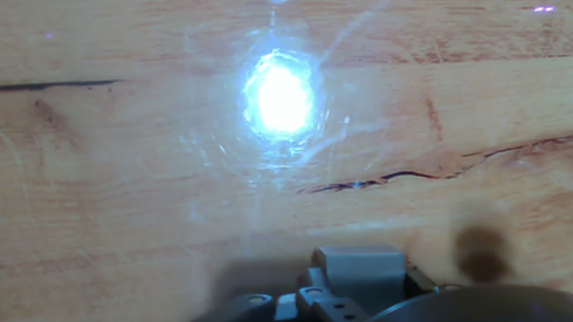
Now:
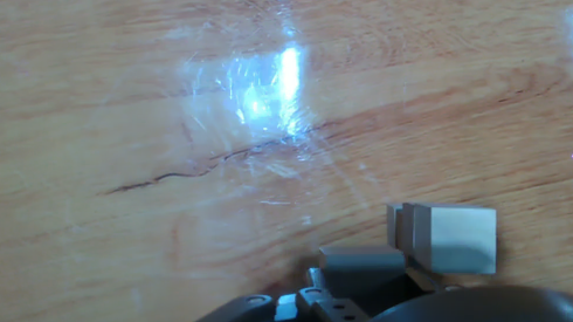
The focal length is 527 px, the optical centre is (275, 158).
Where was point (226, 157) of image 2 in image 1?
[487, 155]
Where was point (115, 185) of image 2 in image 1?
[325, 181]
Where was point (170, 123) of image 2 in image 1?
[411, 99]
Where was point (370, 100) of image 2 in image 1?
out of view
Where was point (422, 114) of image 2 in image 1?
out of view
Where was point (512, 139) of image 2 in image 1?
out of view
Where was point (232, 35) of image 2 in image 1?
out of view
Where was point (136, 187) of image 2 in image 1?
[355, 187]
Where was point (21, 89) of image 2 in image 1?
[203, 32]
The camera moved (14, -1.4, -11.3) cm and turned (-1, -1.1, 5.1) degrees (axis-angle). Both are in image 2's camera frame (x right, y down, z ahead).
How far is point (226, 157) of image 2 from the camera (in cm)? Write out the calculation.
In image 1: (487, 155)
Lens distortion: small
Without the rotation = (487, 155) rotated by (1, 1.1, -5.1) degrees = (497, 126)
Disparity in x = 497 − 226 = 271 px
Pixels from centre = 497 − 275 = 222 px
Depth = (focal length × move right − pixels from centre × move ahead) / disparity = (527 × 14 − 222 × (-11.3)) / 271 = (7378 − (-2508.6)) / 271 = 9886.6 / 271 = 36.5 cm
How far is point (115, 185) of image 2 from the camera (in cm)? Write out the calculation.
In image 1: (325, 181)
Lens distortion: small
Without the rotation = (325, 181) rotated by (1, 1.1, -5.1) degrees = (337, 167)
Disparity in x = 337 − 115 = 222 px
Pixels from centre = 337 − 275 = 62 px
Depth = (focal length × move right − pixels from centre × move ahead) / disparity = (527 × 14 − 62 × (-11.3)) / 222 = (7378 − (-700.6)) / 222 = 8078.6 / 222 = 36.4 cm
